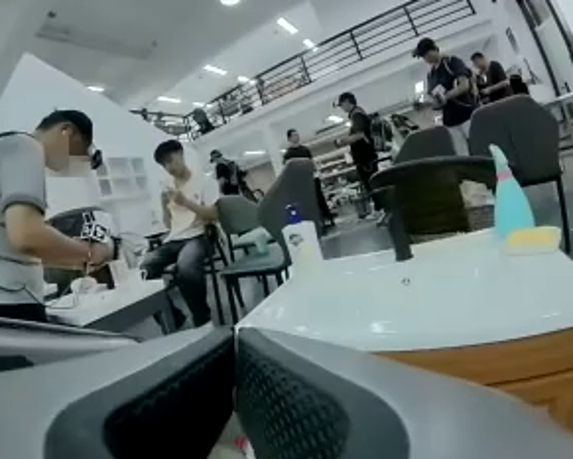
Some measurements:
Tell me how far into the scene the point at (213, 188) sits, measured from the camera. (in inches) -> 77.3 inches.
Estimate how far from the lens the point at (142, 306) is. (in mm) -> 1086 millimetres.
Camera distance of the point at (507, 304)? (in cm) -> 39.1 centimetres.
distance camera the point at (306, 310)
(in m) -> 0.612 metres.
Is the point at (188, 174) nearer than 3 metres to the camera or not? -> Yep.
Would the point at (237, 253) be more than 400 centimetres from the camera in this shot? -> Nope.
